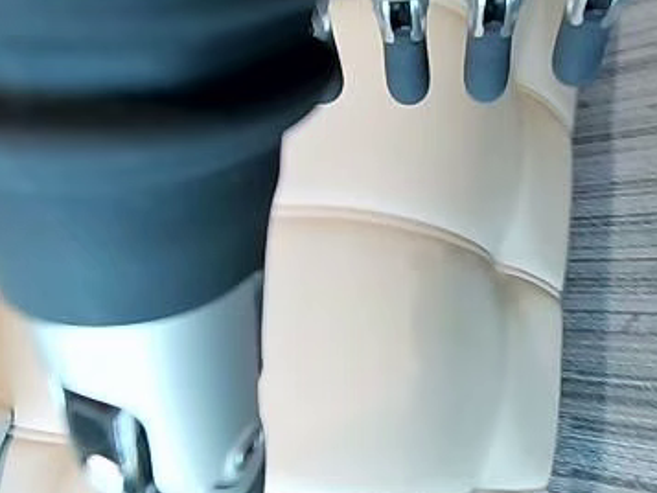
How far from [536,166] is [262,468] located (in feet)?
1.677

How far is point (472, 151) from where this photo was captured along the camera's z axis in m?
0.441

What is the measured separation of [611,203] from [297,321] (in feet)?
1.533

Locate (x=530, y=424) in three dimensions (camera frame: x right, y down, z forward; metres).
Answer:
(0.179, 0.156, 0.506)

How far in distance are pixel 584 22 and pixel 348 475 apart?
0.298 metres

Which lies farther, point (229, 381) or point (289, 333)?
point (289, 333)

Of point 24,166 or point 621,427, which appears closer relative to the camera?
point 24,166

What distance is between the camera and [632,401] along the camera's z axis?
2.020 ft

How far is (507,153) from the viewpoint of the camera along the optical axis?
1.598 feet

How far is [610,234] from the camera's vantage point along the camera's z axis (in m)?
0.665

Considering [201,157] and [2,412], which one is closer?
[201,157]

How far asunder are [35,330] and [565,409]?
67.5cm

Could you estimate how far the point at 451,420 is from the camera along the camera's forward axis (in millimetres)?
393

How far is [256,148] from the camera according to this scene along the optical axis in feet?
0.204

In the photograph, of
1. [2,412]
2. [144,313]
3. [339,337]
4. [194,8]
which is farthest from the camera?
[2,412]

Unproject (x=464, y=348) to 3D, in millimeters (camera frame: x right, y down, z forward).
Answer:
(98, 74, 412)

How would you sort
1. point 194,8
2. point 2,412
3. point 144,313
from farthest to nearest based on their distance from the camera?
point 2,412 > point 144,313 > point 194,8

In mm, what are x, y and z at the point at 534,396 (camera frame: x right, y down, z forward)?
(188, 136, 520)

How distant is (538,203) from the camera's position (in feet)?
1.830

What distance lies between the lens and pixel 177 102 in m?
0.054

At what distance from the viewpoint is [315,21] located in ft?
0.212

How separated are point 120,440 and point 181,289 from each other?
3.5cm
